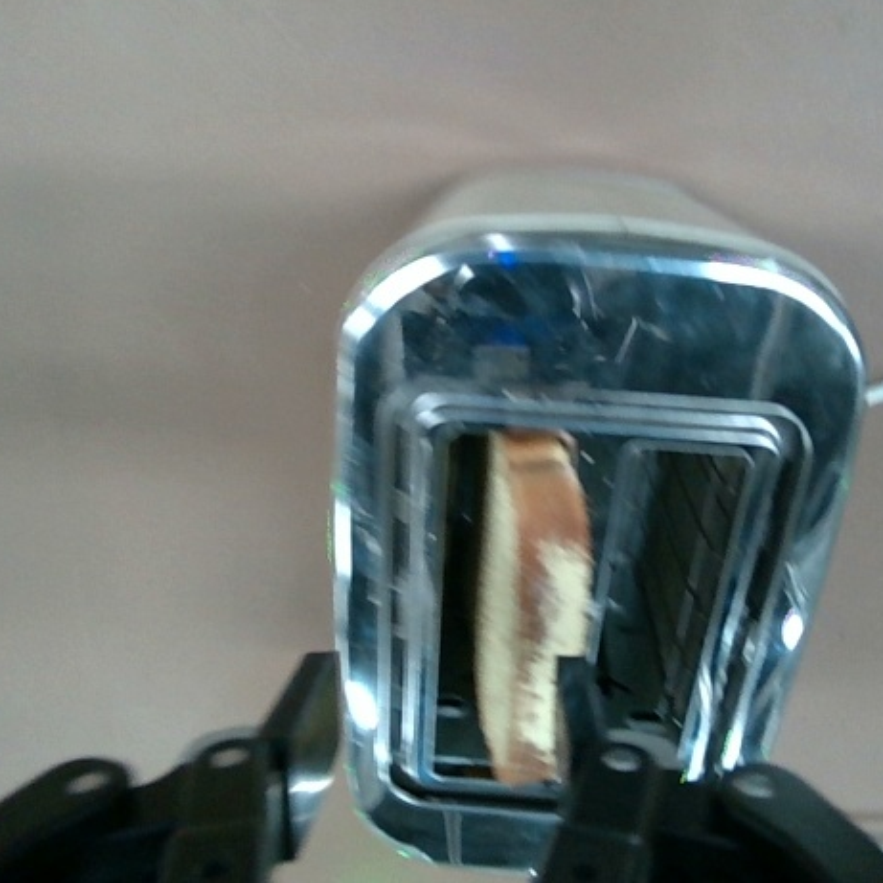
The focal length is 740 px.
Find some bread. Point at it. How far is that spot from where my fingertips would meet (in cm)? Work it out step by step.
Where the fingertips would meet: at (450, 696), depth ≈ 16.4 cm
Bread: at (535, 575), depth ≈ 18.6 cm
Ahead = object depth - fingertip depth = 18.6 - 16.4 = 2.2 cm
Right of the fingertips ≈ 2.0 cm
Down from the fingertips ≈ -2.2 cm
Total distance = √(ahead² + right² + down²) = √(2.2² + 2.0² + (-2.2)²) = 3.7 cm
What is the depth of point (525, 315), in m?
0.20
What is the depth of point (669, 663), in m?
0.28
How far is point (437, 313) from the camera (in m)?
0.20
